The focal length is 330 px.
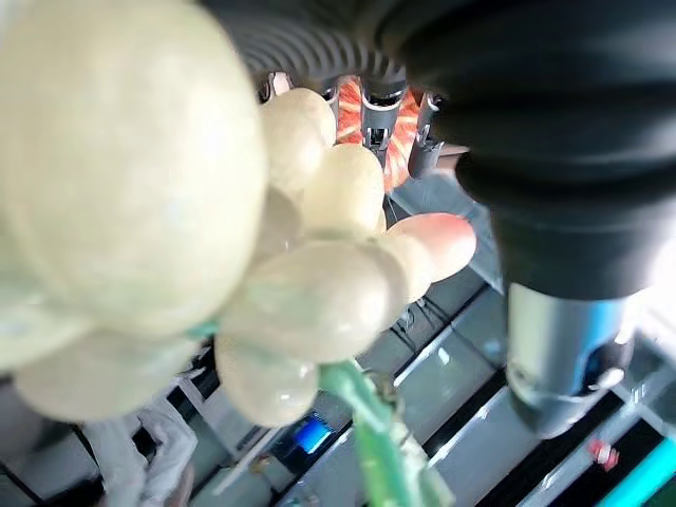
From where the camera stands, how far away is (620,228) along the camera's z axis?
0.202 feet

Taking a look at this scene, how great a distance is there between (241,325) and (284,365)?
1.3 cm

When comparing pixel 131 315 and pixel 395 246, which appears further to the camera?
pixel 395 246

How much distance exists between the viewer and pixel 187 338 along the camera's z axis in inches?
2.51

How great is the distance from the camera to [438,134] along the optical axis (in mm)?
64

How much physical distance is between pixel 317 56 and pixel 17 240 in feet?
0.192

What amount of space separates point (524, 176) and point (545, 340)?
0.047m

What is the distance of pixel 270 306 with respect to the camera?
61 millimetres

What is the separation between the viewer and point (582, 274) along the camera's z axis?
0.070 m

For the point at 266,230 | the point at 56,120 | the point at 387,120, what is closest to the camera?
the point at 56,120

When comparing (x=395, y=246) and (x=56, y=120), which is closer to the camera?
(x=56, y=120)

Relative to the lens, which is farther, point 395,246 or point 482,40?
point 395,246

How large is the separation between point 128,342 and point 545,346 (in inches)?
3.81

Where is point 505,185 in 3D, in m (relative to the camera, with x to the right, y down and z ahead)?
(0.031, -0.017, 0.064)

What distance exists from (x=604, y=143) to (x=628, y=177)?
11 mm

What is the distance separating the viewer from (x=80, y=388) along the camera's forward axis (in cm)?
6.4

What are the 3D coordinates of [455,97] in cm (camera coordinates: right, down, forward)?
(1.8, -2.9, 5.4)

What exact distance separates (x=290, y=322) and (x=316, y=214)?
0.105 feet

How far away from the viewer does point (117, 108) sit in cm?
4.4

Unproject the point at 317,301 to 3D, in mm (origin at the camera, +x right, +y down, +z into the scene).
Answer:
(-5, 5, 59)

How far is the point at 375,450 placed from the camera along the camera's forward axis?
0.097 metres

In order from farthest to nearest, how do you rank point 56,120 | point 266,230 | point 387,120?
point 387,120
point 266,230
point 56,120

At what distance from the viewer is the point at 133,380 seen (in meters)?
0.067
